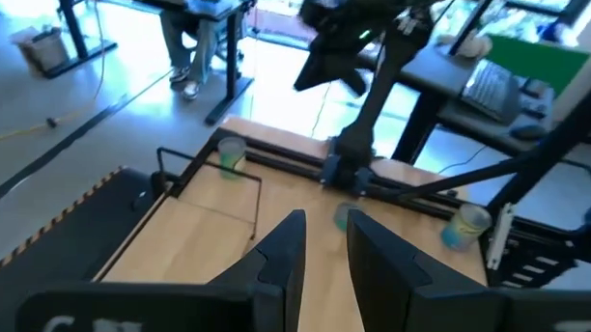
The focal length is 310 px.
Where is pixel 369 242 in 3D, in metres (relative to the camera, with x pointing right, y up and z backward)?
(0.019, -0.020, -0.080)

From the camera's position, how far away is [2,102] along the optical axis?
2180 mm

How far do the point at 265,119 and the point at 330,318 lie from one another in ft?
6.767

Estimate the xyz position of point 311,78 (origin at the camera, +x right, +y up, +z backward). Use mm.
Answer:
(25, 139, -498)

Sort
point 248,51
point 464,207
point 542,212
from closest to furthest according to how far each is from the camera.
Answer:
point 464,207, point 542,212, point 248,51

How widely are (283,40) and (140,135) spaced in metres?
1.898

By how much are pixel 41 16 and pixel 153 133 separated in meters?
2.293

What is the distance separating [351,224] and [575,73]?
3.362 metres

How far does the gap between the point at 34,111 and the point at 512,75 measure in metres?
2.889

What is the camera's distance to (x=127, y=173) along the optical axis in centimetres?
184.4

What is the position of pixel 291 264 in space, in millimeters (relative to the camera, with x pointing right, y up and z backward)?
(-1, -21, -66)

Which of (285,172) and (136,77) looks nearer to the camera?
(285,172)

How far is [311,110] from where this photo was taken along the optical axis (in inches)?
105.15

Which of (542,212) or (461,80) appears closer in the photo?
(461,80)

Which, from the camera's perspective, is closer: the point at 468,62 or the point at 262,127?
the point at 262,127

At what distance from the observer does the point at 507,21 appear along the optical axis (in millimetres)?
2865

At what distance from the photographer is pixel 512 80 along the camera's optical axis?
1.273 metres

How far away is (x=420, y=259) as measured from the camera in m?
0.070

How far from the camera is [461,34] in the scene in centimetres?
87.1

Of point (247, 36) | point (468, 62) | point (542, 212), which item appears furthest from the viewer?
point (247, 36)

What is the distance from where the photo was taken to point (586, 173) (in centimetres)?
266.5

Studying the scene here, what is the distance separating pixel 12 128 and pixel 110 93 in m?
0.682

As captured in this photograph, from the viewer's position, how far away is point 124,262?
1.786 ft
